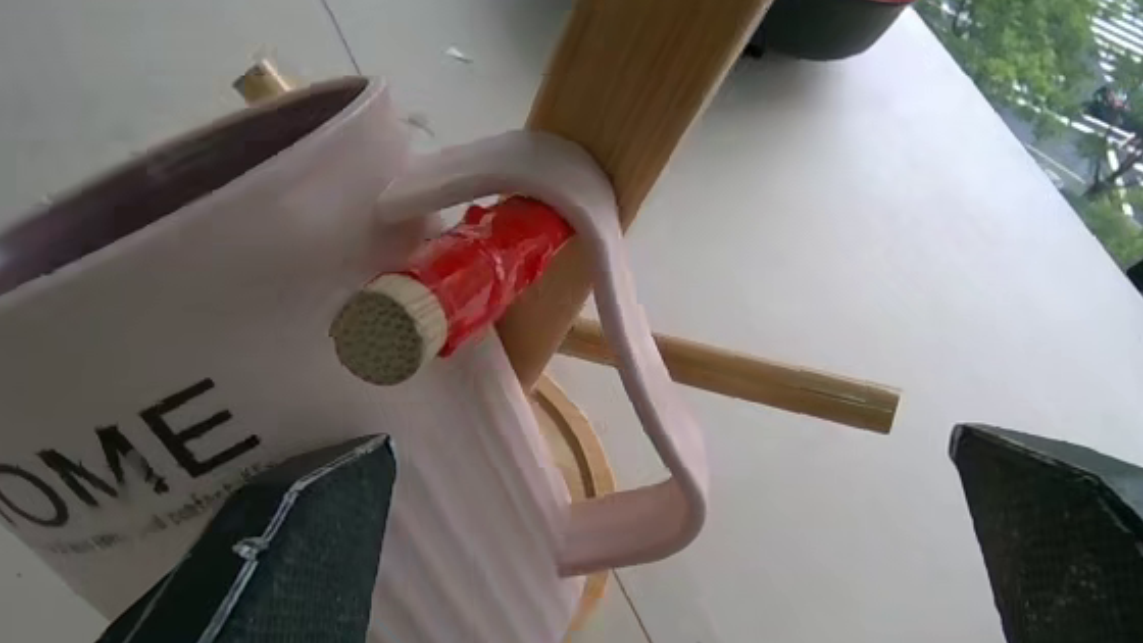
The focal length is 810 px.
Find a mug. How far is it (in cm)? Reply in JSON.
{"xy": [143, 358], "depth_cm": 9.7}
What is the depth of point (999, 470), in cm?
9.1
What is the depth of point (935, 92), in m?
0.502
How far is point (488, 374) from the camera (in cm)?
12.5
